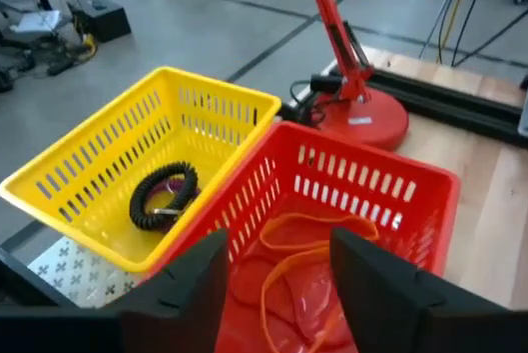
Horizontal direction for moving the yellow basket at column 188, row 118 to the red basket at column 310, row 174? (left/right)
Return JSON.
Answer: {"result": "right"}
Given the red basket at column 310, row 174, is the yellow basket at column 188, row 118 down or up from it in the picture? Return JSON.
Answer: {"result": "up"}
